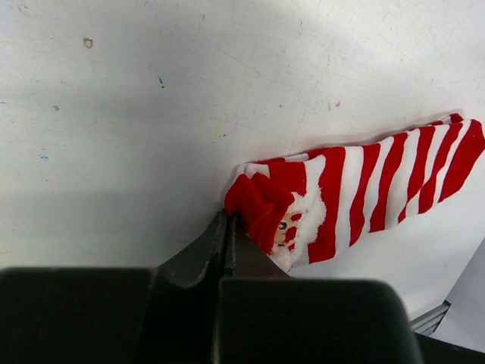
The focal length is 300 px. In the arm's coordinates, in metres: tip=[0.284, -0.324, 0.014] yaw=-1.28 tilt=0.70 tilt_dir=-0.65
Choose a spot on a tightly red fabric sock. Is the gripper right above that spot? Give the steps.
Tightly red fabric sock: at (308, 204)
Where the gripper would land: (224, 214)
Gap right in the picture: about 0.045 m
Gap up in the picture: about -0.001 m
Picture right, in the arm's axes = (cos(yaw), sin(yaw)) = (cos(-1.28), sin(-1.28)) = (0.287, -0.958)
Picture up, in the arm's axes = (-sin(yaw), cos(yaw)) = (0.958, 0.287)
Move = gap right * picture right + gap up * picture up = 0.045 * (0.287, -0.958) + (-0.001) * (0.958, 0.287) = (0.012, -0.043) m
Goal = tip + move = (0.284, -0.324) + (0.012, -0.043) = (0.296, -0.367) m
Length of the move = sqrt(0.012^2 + (-0.043)^2) = 0.045 m
Lined up (within 0.02 m)? 0.045 >= 0.02, so no
